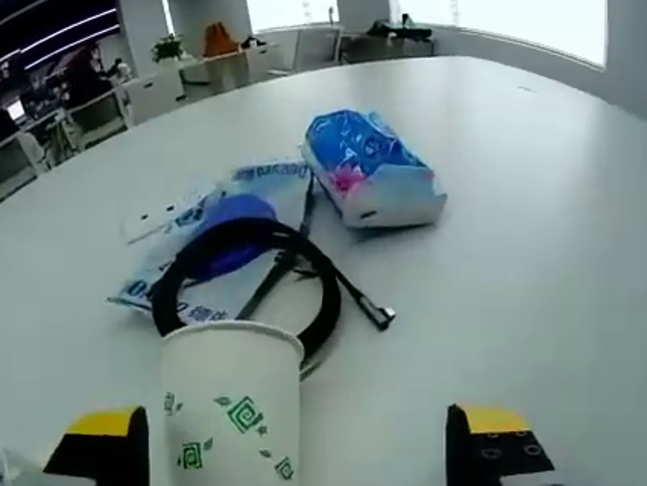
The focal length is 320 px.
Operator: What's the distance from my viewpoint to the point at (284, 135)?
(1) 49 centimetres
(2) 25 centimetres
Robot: (1)
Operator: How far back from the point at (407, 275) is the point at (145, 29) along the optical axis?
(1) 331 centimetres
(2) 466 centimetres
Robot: (1)
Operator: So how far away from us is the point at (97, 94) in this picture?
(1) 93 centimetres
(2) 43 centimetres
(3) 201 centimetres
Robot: (3)
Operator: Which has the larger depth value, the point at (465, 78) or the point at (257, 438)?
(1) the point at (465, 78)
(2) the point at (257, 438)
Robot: (1)
